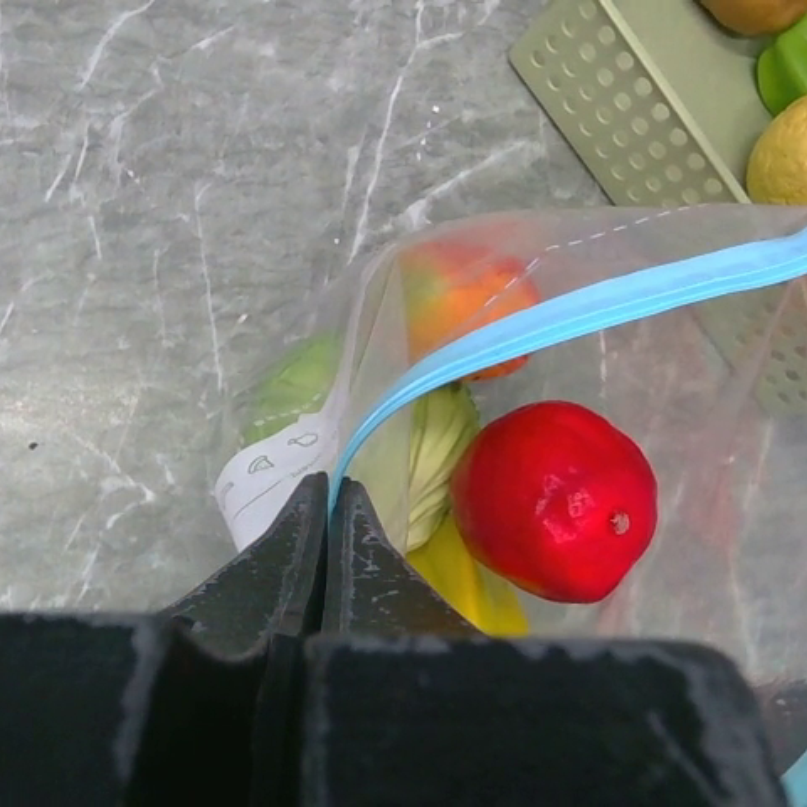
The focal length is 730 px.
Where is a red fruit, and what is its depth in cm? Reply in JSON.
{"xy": [555, 498], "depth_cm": 24.5}
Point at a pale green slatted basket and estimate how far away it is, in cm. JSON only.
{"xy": [632, 118], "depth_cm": 36.1}
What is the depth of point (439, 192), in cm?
38.4
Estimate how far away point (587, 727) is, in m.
0.031
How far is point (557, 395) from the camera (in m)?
0.397
